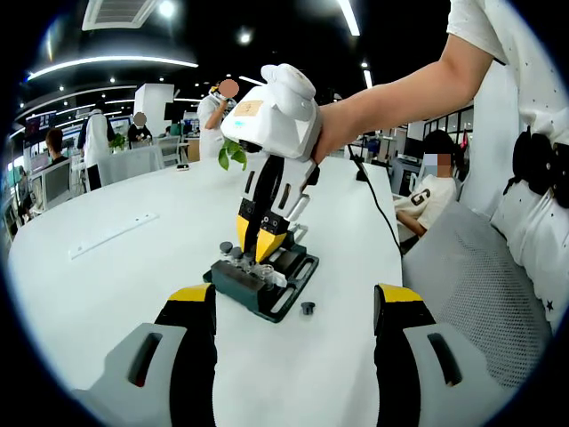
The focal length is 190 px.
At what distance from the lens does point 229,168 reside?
3.292 ft

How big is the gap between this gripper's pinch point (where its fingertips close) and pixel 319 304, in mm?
150

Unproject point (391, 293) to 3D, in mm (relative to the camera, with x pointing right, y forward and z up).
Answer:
(56, 87, -49)

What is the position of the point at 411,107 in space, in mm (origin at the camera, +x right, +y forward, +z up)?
(146, 174, 122)

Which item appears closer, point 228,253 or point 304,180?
point 304,180

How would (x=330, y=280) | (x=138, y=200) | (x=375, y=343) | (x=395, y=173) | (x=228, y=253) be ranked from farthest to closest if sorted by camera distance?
(x=395, y=173) → (x=138, y=200) → (x=330, y=280) → (x=228, y=253) → (x=375, y=343)

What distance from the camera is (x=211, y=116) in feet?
4.14

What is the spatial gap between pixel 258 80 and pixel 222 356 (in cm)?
602.9

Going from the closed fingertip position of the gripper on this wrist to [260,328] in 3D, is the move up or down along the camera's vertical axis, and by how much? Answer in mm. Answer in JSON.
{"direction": "down", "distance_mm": 91}

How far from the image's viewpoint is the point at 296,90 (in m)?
0.12

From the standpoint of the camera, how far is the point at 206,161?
120.3cm

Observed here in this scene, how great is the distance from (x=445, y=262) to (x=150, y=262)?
50.9cm

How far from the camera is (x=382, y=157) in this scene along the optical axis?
180.33 inches

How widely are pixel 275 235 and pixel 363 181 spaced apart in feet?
2.95

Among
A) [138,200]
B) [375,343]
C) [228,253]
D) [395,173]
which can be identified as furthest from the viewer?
[395,173]

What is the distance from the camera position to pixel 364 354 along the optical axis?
158 mm

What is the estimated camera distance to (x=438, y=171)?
2.618 feet

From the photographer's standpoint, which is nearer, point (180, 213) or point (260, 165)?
point (260, 165)

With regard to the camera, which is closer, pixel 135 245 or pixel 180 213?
pixel 135 245

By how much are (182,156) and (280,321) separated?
146.47 inches

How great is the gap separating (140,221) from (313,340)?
0.49 m

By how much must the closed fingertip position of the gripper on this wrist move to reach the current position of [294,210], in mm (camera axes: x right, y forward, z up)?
(-1, 78, 54)

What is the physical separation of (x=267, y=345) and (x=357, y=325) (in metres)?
0.12

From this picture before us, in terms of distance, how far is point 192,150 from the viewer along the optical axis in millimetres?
3981

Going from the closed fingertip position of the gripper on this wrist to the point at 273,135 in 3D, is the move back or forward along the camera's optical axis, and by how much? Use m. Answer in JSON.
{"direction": "forward", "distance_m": 0.022}

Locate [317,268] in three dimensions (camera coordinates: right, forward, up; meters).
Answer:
(0.044, 0.313, -0.107)

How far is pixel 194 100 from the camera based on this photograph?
4.99 meters
